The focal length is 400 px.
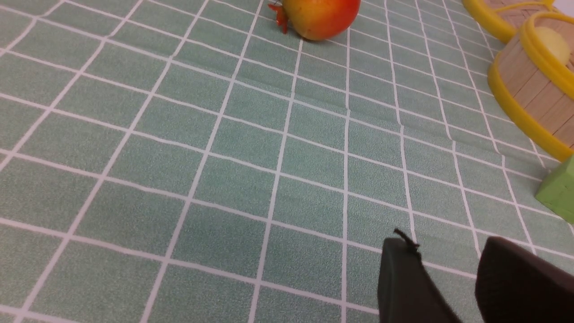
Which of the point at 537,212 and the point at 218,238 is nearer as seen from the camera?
the point at 218,238

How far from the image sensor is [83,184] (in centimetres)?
22.2

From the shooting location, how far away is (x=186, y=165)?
0.252 meters

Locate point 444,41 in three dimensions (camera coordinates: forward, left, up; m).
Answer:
(0.507, -0.192, 0.155)

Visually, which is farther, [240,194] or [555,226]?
[555,226]

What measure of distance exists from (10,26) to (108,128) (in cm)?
11.8

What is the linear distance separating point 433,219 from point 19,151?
263mm

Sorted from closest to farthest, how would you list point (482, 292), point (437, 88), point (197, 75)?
point (482, 292)
point (197, 75)
point (437, 88)

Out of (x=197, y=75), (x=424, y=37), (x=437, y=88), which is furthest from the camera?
(x=424, y=37)

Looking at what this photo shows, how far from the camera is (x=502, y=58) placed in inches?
18.15

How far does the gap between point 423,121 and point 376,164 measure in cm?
9.1

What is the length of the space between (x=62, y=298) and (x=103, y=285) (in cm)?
1.7

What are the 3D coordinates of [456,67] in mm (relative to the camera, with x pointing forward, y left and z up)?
(467, -191, 113)

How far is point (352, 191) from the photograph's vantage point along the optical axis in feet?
0.924

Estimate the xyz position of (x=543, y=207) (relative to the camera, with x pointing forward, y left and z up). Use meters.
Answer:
(0.338, -0.211, -0.034)

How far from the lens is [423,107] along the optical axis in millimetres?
385

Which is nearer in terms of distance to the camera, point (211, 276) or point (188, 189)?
point (211, 276)

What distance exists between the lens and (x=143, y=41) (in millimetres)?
322

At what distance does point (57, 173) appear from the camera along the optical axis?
0.221 m

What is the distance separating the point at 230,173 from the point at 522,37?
0.357m

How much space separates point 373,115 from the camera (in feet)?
1.154

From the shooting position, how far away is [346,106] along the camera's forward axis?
0.348 meters

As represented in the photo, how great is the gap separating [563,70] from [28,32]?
1.470ft
